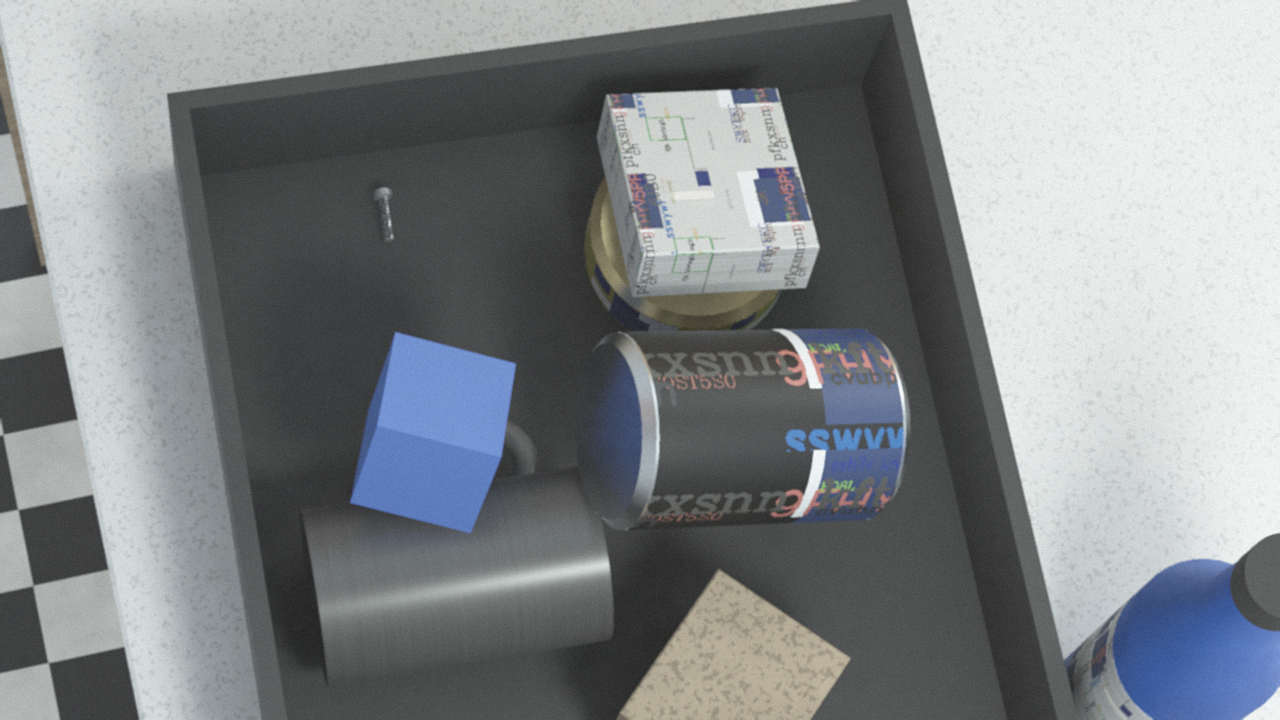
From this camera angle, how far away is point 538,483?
1174 mm

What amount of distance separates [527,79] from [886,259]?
0.566 ft

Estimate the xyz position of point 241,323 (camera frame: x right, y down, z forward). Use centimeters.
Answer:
(-16.2, -1.5, 124.2)

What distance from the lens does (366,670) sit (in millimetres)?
1159

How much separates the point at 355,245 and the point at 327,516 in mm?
144

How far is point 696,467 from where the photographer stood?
111.6 cm

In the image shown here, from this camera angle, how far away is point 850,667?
4.016 feet

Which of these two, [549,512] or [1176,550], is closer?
[549,512]

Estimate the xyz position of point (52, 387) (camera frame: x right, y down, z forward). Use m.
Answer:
(-0.392, 0.018, 2.039)

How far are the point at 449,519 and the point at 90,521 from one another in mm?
913

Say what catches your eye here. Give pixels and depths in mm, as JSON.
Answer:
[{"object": "bolt", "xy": [384, 211], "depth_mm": 1258}, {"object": "cube", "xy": [433, 433], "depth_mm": 1119}]

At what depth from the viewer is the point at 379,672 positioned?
116.3 cm

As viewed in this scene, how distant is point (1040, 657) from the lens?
1.16 m

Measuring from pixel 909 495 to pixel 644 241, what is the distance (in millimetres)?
164

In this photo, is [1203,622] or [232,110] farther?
[232,110]

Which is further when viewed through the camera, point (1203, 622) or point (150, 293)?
point (150, 293)

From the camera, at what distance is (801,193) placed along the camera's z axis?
47.46 inches

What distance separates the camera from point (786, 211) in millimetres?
1199
